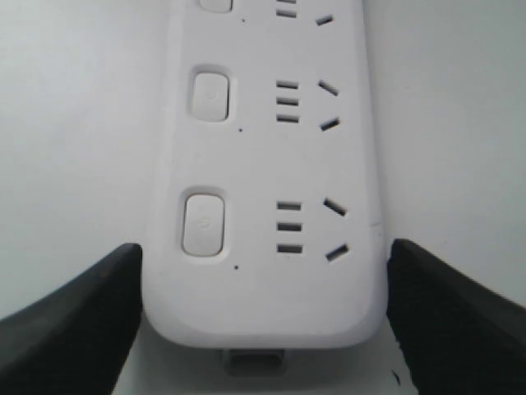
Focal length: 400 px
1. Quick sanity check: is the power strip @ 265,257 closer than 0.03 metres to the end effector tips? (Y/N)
Y
